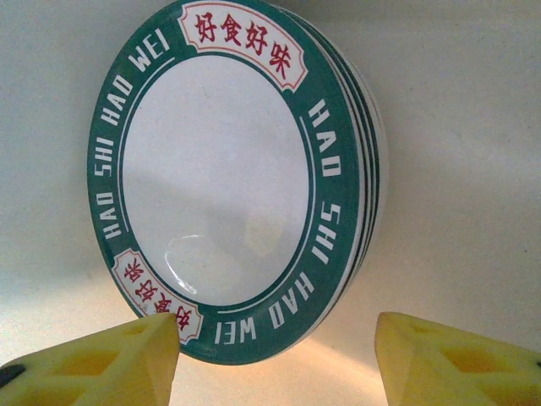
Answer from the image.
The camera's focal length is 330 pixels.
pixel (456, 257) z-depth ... 6 in
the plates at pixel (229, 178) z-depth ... 7 in
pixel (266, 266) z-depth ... 6 in
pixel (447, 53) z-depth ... 6 in
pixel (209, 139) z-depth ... 7 in
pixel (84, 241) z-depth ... 9 in
